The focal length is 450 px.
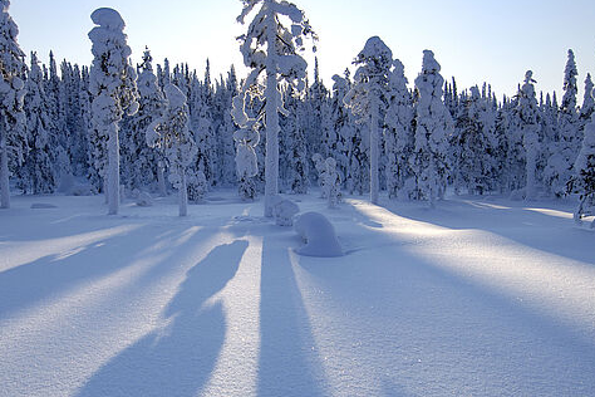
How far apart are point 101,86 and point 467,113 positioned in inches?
1279

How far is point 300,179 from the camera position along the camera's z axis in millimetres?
49087

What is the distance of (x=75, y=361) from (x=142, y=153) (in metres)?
44.6

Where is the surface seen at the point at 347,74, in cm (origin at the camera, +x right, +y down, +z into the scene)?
(517, -1339, 5098)

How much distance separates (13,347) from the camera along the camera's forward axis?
4947 mm

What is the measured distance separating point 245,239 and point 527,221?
1406 cm

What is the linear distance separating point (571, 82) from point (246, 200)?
95.7 ft

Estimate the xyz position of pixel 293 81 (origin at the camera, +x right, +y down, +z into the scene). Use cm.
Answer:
(-29, -523, 2068)

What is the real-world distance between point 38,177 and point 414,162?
35.8 metres

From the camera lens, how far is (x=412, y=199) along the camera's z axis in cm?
3753

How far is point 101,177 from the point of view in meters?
45.2

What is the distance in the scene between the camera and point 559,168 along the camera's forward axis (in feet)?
132

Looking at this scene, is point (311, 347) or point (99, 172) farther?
point (99, 172)

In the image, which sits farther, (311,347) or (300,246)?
(300,246)

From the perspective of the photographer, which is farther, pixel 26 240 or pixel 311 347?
pixel 26 240

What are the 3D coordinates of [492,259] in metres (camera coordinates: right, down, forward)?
(4.68, 1.52, 11.29)

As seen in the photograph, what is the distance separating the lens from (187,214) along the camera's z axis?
24726mm

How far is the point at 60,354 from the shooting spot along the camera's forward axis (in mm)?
4786

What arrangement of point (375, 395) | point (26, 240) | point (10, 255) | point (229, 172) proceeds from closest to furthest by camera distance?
point (375, 395)
point (10, 255)
point (26, 240)
point (229, 172)

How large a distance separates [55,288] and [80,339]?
3.17 meters

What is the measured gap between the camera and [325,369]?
4.60 meters

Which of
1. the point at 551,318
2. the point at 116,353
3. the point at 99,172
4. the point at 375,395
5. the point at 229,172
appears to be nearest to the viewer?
the point at 375,395

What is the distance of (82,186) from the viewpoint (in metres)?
45.0
